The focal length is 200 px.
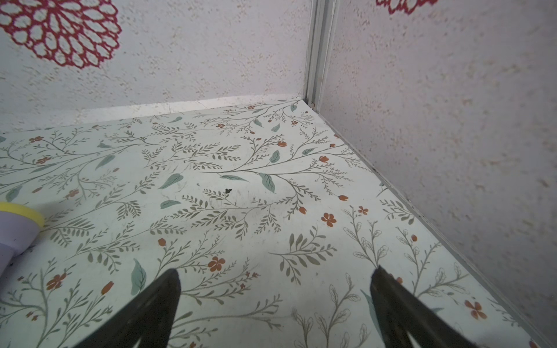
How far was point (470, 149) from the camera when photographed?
0.22 m

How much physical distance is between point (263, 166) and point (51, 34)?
411 mm

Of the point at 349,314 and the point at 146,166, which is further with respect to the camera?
the point at 146,166

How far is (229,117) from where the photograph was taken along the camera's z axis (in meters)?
0.40

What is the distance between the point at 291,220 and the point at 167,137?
25.8 centimetres

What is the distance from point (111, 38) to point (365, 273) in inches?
20.39

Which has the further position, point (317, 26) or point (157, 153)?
point (317, 26)

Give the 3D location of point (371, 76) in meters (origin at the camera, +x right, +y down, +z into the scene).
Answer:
(0.166, -0.151, 0.338)

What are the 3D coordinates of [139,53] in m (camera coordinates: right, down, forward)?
(-0.262, -0.210, 0.374)

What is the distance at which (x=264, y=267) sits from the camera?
0.18m

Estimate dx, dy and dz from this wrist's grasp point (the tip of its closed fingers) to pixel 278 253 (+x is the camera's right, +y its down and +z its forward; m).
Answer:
(0.001, 0.027, 0.100)

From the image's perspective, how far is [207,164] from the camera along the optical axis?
290 millimetres

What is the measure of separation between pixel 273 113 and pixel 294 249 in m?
0.28

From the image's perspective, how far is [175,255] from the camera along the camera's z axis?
0.19 m

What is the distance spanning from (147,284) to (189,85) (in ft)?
1.25

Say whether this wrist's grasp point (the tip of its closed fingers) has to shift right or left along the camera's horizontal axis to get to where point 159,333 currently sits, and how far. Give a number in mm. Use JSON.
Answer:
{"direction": "left", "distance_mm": 49}

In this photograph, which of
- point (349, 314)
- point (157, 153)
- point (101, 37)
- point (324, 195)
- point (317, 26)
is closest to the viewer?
point (349, 314)

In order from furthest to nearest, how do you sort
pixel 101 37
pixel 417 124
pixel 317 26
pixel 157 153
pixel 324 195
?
pixel 317 26 > pixel 101 37 > pixel 157 153 > pixel 417 124 > pixel 324 195

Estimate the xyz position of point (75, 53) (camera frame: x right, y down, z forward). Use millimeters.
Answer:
(-356, -193, 344)

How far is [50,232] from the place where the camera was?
0.675 ft

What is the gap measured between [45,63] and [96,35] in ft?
0.33

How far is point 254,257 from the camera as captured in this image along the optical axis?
191mm

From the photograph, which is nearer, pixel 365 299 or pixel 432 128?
pixel 365 299

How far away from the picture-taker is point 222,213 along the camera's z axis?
227 millimetres

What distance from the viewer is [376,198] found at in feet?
0.81

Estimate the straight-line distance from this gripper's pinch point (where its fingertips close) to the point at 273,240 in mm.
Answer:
111

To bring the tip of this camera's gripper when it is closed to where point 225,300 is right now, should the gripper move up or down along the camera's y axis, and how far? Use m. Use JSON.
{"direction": "down", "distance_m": 0.052}
